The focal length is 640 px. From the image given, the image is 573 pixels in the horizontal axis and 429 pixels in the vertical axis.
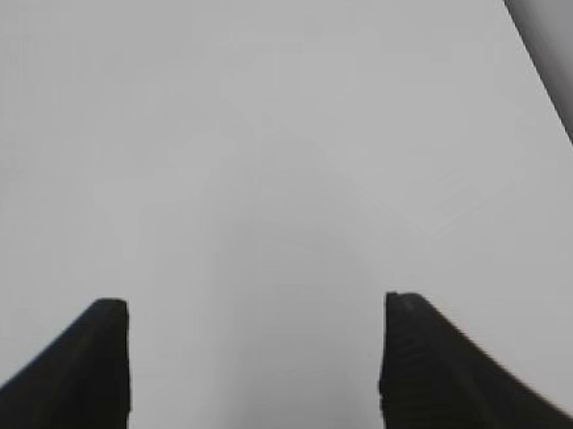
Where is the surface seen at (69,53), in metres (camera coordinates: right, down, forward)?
(-0.171, -0.127, 0.503)

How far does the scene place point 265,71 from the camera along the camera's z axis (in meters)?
0.504

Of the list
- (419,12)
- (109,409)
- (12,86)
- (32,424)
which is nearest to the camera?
(32,424)

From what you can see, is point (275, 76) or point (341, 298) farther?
point (275, 76)

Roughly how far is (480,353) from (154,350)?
0.955 ft

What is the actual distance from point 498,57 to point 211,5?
0.241m

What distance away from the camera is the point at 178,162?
444 millimetres

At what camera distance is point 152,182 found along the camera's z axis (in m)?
0.433

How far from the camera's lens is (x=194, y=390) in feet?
1.148

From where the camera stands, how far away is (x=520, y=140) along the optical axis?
0.472 metres

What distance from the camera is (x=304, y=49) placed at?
0.522 metres

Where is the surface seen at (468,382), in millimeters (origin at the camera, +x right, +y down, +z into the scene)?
(24, 22, 88)

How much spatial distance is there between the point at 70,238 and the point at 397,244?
20.6 cm

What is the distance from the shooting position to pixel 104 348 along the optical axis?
10.0 cm

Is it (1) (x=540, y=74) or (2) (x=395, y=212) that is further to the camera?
(1) (x=540, y=74)

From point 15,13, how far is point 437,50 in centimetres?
34.8

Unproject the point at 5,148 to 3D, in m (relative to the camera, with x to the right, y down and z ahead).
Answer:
(-0.194, -0.046, 0.442)

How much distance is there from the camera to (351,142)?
46.4 centimetres

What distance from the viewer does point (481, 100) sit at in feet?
1.628

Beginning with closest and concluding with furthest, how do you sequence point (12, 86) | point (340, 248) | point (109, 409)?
point (109, 409)
point (340, 248)
point (12, 86)

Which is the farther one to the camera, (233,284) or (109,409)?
(233,284)

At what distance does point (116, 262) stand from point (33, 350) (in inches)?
2.72

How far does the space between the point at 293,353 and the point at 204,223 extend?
0.105 m
